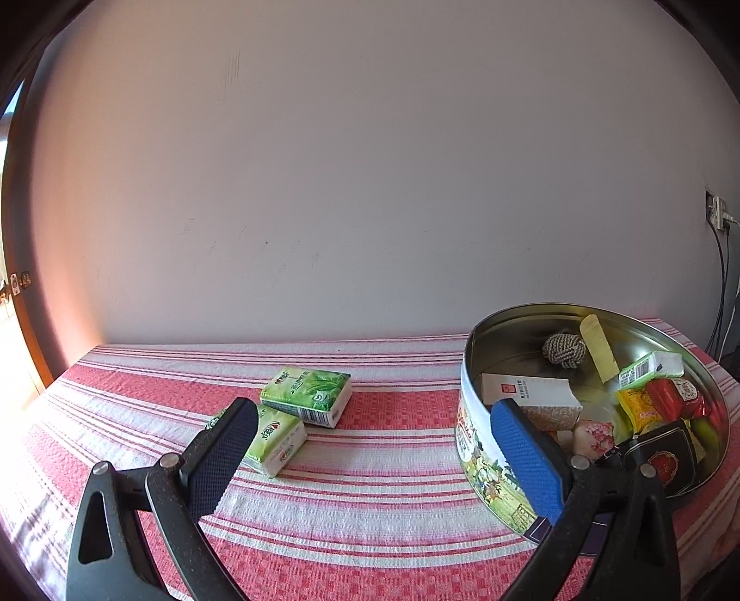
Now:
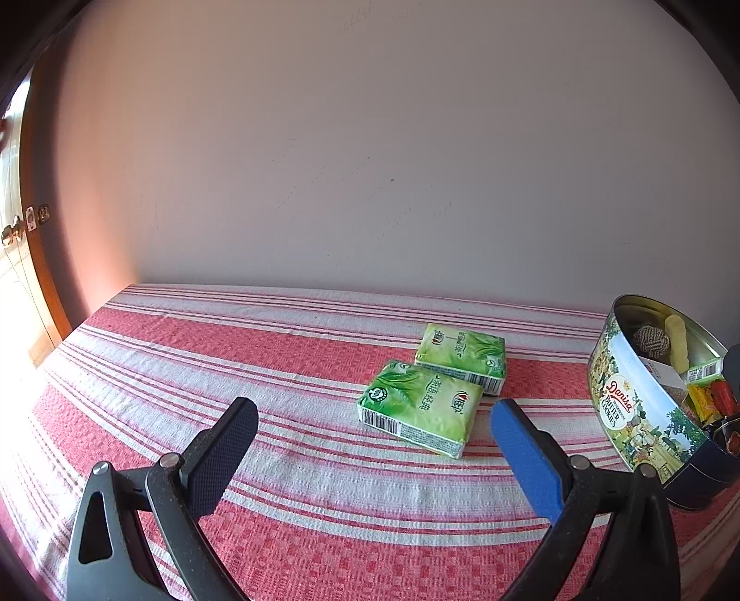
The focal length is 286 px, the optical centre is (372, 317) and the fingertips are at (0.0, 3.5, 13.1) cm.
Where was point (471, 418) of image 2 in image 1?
[279, 445]
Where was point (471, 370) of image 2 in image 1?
[300, 405]
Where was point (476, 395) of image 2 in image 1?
[287, 425]
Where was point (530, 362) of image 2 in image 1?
[390, 394]
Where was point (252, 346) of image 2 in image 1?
[166, 391]
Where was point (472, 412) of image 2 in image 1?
[279, 439]
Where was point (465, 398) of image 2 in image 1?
[275, 427]
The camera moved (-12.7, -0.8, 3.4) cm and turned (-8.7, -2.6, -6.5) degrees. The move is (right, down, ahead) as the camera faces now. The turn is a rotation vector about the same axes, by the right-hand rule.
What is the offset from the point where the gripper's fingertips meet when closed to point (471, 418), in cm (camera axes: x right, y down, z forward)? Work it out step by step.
Same point in image 1: (279, 445)
Lens distortion: too large to triangulate
Depth by eye ≈ 15.6 cm
Right of the camera ≈ 5.9 cm
Down from the camera ≈ 6.1 cm
From the fingertips = (right, down, depth) − fingertips = (5.9, 6.1, 15.6) − (0.0, 3.5, 13.1) = (5.9, 2.6, 2.5) cm
If I closed now, would that point be between the fingertips? no
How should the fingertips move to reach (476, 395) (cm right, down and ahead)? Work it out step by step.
Same point in image 1: (287, 425)
Lens distortion: too large to triangulate
Depth by eye ≈ 17.0 cm
Right of the camera ≈ 6.7 cm
Down from the camera ≈ 5.0 cm
From the fingertips = (right, down, depth) − fingertips = (6.7, 5.0, 17.0) − (0.0, 3.5, 13.1) = (6.7, 1.5, 3.9) cm
If I closed now, would that point be between the fingertips? no
